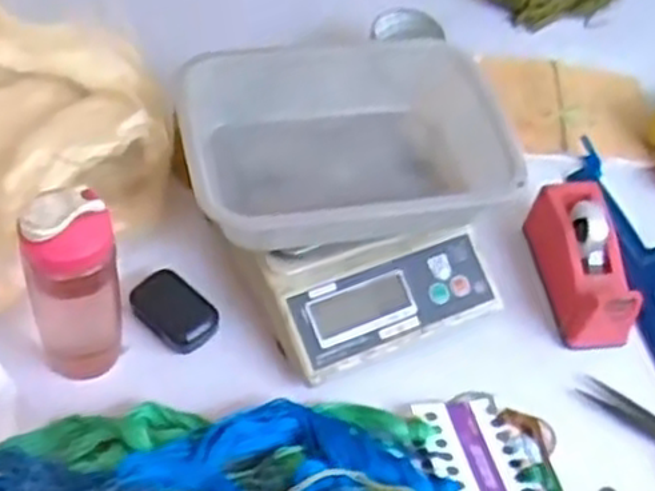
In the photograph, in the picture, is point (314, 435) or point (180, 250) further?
point (180, 250)

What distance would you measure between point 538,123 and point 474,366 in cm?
35.0

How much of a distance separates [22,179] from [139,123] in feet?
0.364

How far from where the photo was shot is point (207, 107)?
0.851 m

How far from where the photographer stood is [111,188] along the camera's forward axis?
0.801m

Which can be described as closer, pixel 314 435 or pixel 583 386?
pixel 314 435

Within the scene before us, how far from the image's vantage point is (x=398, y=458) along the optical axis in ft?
2.349

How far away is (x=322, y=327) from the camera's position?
2.542 feet

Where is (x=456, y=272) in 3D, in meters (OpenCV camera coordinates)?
(0.118, 0.025, 0.831)

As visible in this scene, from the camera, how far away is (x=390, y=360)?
2.589 ft

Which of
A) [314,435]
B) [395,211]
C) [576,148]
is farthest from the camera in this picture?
[576,148]

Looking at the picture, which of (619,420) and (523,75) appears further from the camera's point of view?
(523,75)

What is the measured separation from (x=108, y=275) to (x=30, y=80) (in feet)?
0.684

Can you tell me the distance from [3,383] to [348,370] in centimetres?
28.6

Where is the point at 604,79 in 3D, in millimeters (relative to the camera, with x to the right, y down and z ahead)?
(317, -190, 1040)

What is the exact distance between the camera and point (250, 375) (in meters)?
0.780

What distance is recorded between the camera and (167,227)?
0.850 meters

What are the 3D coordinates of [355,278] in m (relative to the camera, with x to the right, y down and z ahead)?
(0.024, 0.028, 0.790)

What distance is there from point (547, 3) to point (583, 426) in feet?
1.938

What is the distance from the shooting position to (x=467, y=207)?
81.3 cm

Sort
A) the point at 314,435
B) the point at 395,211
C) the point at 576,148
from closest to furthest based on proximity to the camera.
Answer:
the point at 314,435 < the point at 395,211 < the point at 576,148

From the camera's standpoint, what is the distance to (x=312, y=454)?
0.715 metres

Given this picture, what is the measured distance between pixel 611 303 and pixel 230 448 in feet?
1.173
